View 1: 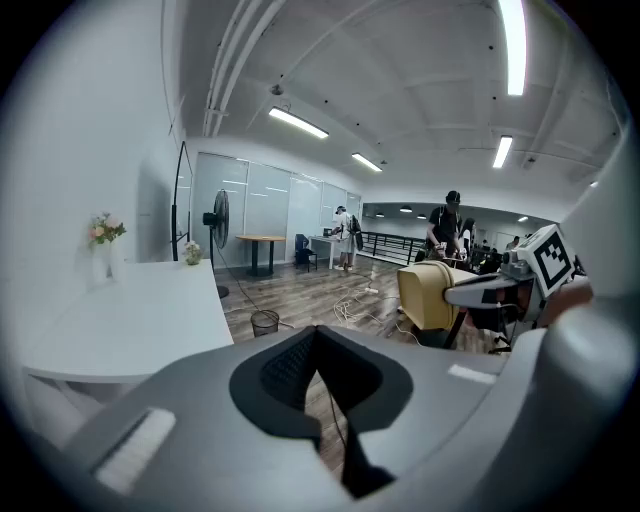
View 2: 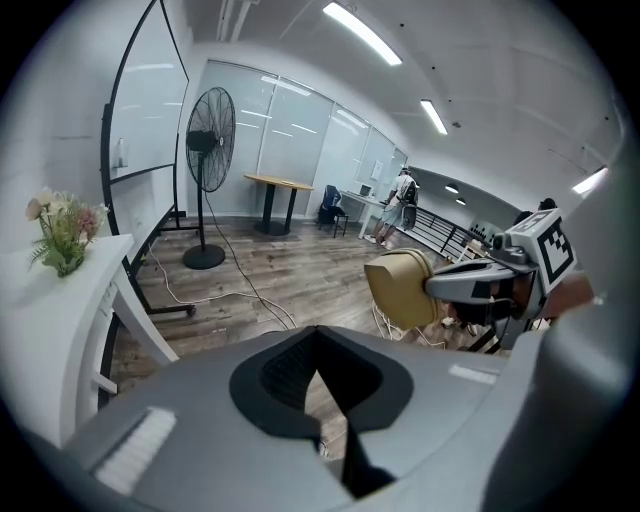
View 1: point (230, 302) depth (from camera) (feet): 5.7
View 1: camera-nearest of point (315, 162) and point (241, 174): point (241, 174)
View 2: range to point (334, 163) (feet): 9.4
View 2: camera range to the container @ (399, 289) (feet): 0.6
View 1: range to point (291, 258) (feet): 13.8
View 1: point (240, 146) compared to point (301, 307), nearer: point (301, 307)
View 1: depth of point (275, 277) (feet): 9.5
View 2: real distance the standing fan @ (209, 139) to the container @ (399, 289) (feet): 4.5
